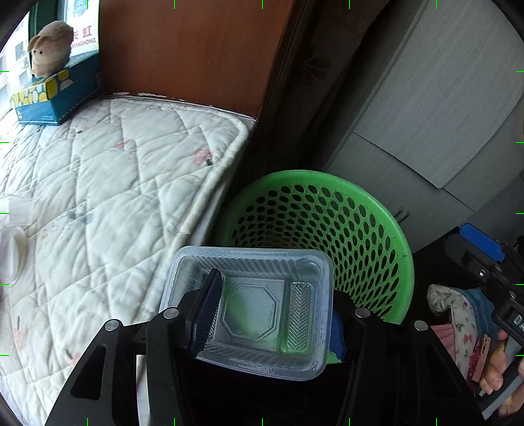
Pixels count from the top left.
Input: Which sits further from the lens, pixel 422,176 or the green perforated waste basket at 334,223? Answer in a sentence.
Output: I'd go with pixel 422,176.
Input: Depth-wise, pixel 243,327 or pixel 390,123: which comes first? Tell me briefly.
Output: Pixel 243,327, by the look of it.
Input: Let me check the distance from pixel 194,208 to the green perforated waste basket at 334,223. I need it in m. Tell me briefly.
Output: Straight line: 0.272 m.
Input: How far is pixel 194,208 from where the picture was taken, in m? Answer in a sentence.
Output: I'd say 0.173 m.
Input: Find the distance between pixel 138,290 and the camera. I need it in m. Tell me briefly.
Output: 0.126 m, roughly.
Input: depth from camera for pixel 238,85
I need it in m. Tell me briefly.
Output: 0.232 m, roughly.
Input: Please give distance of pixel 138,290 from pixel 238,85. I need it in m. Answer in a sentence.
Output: My estimate is 0.249 m.
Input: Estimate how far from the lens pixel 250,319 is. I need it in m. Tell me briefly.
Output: 0.117 m, roughly.
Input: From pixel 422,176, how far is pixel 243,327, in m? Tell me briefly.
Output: 0.637 m or so.
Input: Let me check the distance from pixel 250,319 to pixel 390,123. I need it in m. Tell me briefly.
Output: About 0.513 m.
